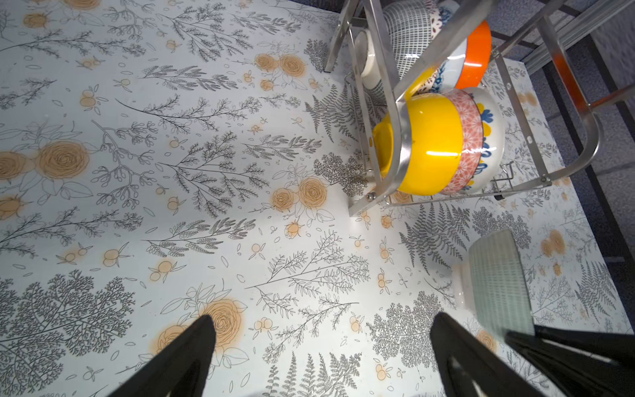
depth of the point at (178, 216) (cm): 24.4
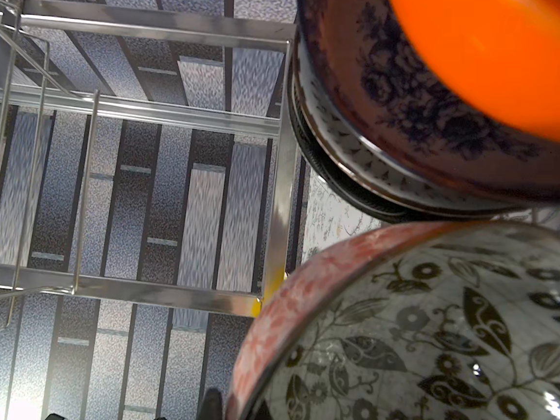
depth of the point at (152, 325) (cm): 69.9
